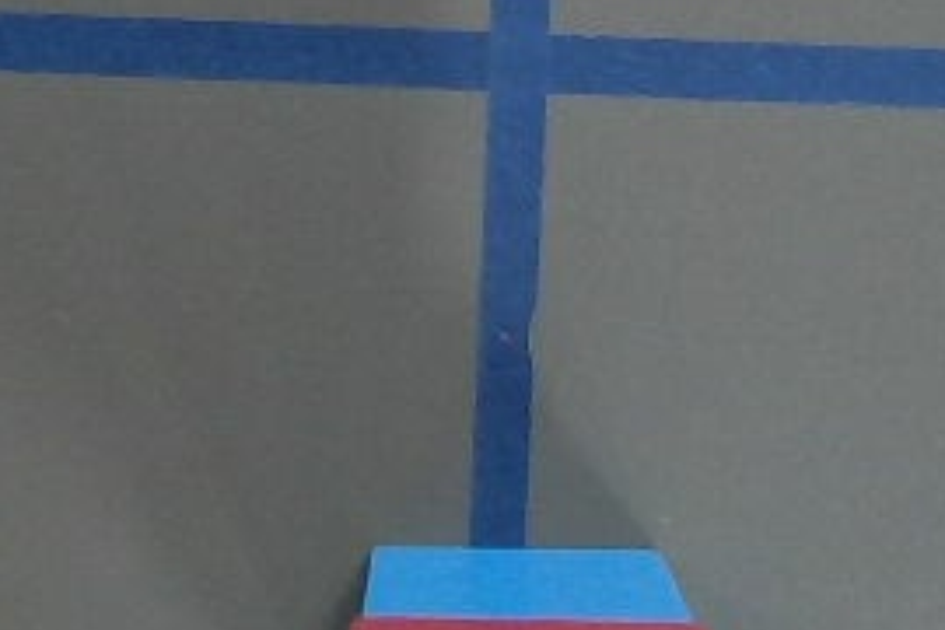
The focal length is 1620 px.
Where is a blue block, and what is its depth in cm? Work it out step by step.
Position in the image: (596, 586)
Edge pixels: (369, 581), (677, 587)
Size in pixels = sqrt((677 - 369)^2 + (587 - 581)^2) = 308 px
Actual size: about 4.9 cm
Distance from the camera = focal length * actual size / size in pixels = 1620 * 4.9 / 308 = 25.8 cm
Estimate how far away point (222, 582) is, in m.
0.282
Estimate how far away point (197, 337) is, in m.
0.278
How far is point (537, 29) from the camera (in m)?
0.274
